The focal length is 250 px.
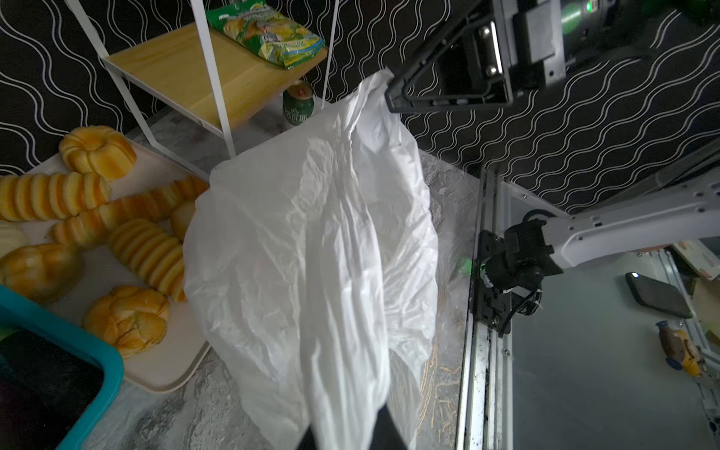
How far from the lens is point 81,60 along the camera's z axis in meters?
0.396

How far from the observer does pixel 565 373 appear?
1.503ft

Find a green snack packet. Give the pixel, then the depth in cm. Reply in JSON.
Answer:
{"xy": [268, 33], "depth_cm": 41.9}

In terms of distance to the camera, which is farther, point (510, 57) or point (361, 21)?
point (361, 21)

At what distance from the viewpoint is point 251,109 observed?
1.219 feet

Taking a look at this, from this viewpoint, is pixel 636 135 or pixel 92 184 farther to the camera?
pixel 636 135

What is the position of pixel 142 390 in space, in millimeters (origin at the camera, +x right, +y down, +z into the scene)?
(-261, 208, 311)

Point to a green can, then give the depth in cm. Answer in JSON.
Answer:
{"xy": [298, 103], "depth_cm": 48.6}

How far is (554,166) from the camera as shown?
0.621 meters

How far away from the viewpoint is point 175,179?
1.481ft

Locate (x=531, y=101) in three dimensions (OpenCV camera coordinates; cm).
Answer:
(37.9, -21.7, 53.7)

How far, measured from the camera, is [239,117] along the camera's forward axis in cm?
35.6

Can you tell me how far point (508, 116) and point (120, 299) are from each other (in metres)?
0.760

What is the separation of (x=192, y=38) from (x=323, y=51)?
0.726ft

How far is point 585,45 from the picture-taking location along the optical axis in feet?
0.574

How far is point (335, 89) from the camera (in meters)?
0.707

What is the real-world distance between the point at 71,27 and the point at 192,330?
0.451 metres

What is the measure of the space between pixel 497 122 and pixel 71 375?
2.668ft

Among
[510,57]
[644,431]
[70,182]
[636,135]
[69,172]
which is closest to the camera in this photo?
[510,57]
